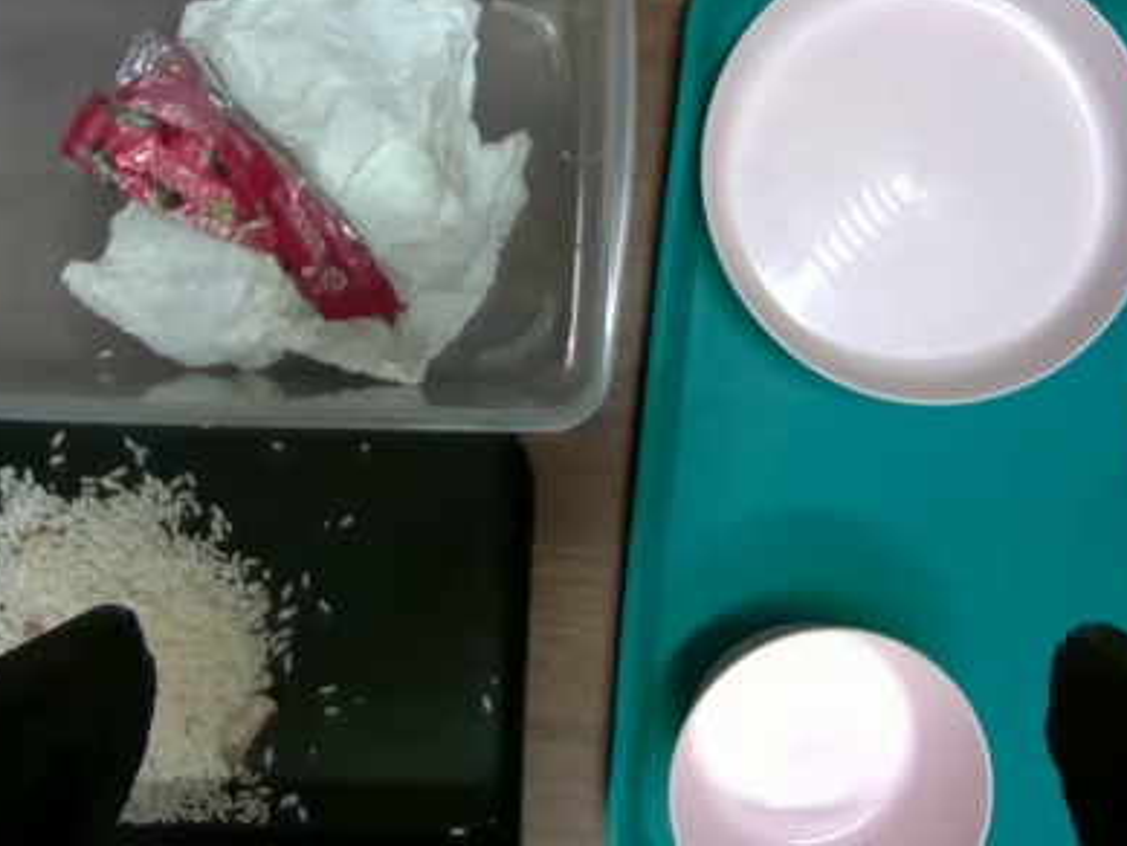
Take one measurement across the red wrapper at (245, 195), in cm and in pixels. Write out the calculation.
Physical size ≈ 12.7 cm
Opposite edges: (114, 94), (396, 313)
Size in the image = √((396 − 114)² + (313 − 94)²) = 357 px
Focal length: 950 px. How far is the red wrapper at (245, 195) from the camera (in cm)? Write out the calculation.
Depth = focal length × physical size / size in the image = 950 × 12.7 / 357 = 33.8 cm
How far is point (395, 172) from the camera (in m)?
0.356
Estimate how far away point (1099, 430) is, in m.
0.397
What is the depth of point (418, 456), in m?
0.386
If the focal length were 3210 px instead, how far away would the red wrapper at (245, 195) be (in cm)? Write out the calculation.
Depth = focal length × physical size / size in the image = 3210 × 12.7 / 357 = 114.2 cm
